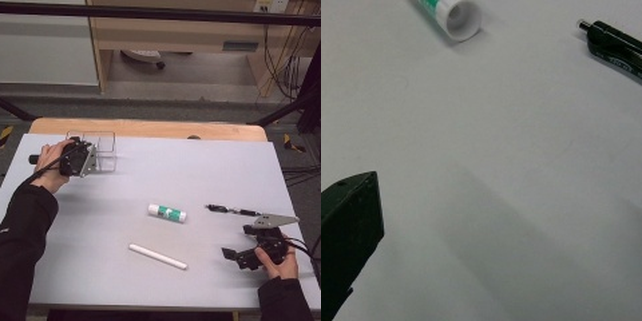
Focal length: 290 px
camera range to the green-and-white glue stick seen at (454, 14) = 17 centimetres.
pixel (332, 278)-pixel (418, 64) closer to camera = Pixel (332, 278).
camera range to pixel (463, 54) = 18 centimetres.
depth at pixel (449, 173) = 14 centimetres.
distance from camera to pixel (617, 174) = 12 centimetres.
